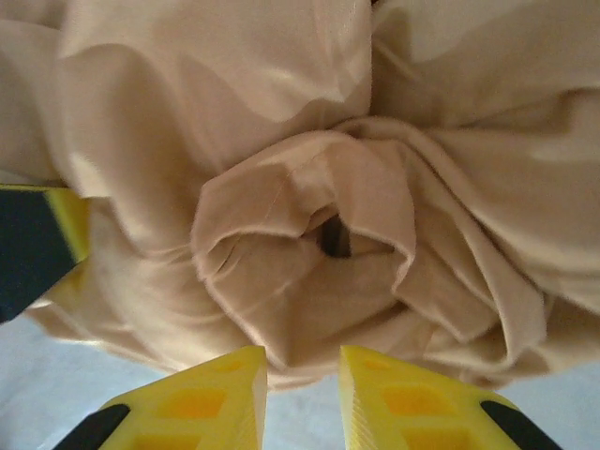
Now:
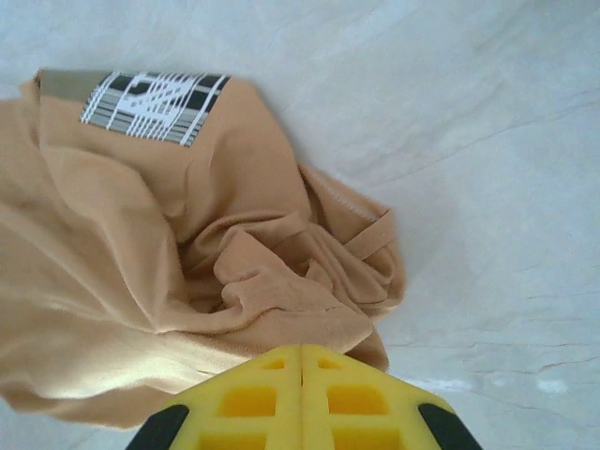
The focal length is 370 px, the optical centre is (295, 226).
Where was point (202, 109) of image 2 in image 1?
out of view
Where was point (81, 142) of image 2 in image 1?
out of view
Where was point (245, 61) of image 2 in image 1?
out of view
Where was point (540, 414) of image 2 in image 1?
out of view
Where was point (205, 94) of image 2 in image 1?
out of view
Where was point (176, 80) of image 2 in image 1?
out of view
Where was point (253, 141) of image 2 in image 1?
out of view
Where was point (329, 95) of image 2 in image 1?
out of view
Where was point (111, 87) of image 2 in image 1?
out of view
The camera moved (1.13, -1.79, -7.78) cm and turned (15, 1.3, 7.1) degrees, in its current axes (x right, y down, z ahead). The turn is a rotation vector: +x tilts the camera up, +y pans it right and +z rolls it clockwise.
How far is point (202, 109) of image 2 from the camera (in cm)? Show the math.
Match in image 1: out of view, so can't triangulate
Estimated depth ≈ 22.0 cm
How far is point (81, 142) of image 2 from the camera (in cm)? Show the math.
Match in image 1: out of view, so can't triangulate
Estimated depth ≈ 23.6 cm
